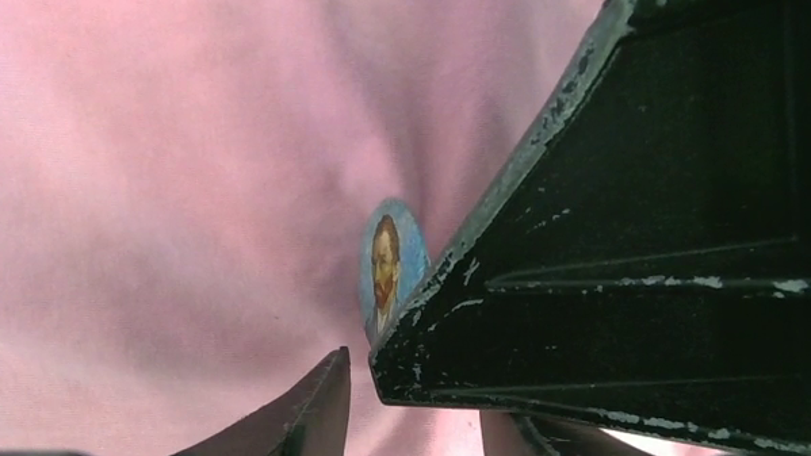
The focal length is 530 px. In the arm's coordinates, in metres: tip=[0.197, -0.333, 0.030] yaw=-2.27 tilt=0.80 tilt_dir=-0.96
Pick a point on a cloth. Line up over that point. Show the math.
Cloth: at (199, 134)
Going straight down, the gripper lands at: (401, 354)
Gap right in the image ≈ -0.055 m
Gap up in the image ≈ 0.064 m
Image right, in the arm's axes = (cos(yaw), sin(yaw)) = (cos(-2.27), sin(-2.27)) = (-0.644, -0.765)
Image up, in the arm's axes = (-sin(yaw), cos(yaw)) = (0.765, -0.644)
Move = gap right × image right + gap up × image up = -0.055 × (-0.644, -0.765) + 0.064 × (0.765, -0.644) = (0.084, 0.001) m
Target = tip + move = (0.197, -0.333) + (0.084, 0.001) = (0.281, -0.332) m
Distance to move = √(0.084² + 0.001²) = 0.084 m
Lined up to begin with (within 0.02 m)? 0.084 ≥ 0.02, so no
